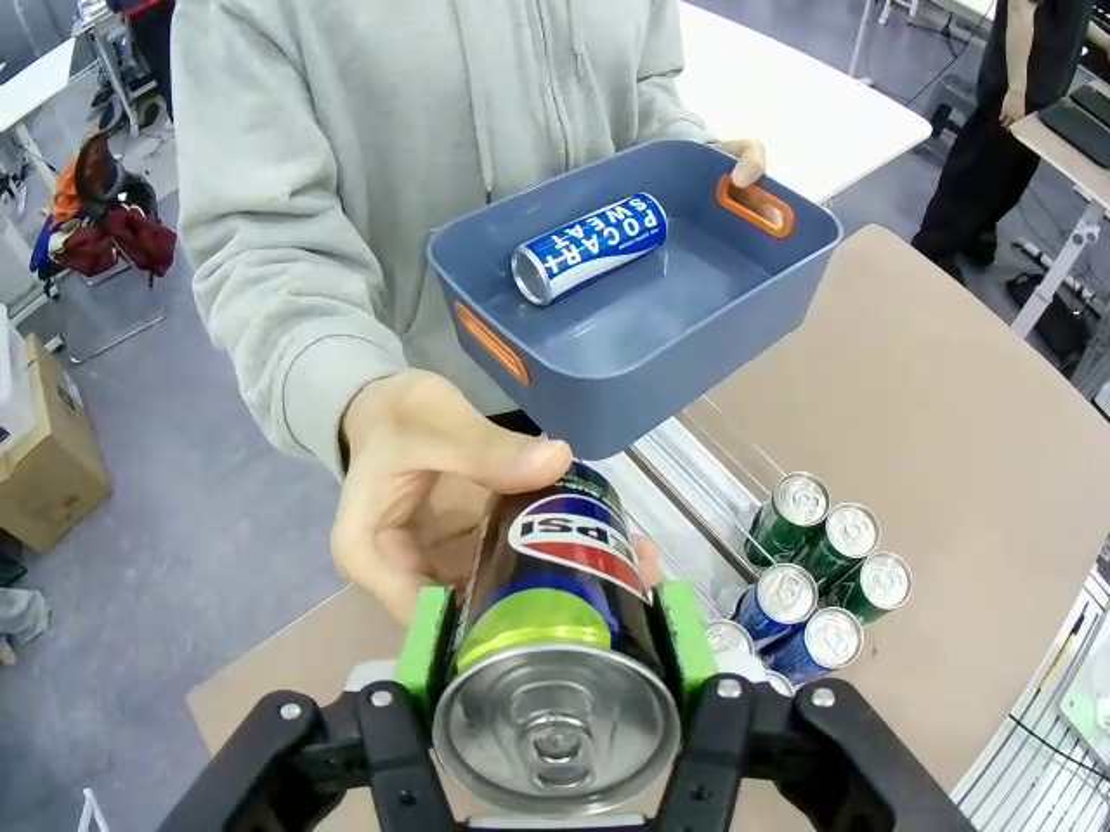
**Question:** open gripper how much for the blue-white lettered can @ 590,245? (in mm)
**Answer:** 51 millimeters

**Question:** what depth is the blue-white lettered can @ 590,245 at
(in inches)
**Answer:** Depth: 18.9 inches.

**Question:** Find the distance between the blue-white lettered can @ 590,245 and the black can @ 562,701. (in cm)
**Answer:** Around 42.1 centimeters, point to point.

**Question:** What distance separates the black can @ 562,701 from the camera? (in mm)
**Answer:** The black can @ 562,701 sits about 106 millimeters away.

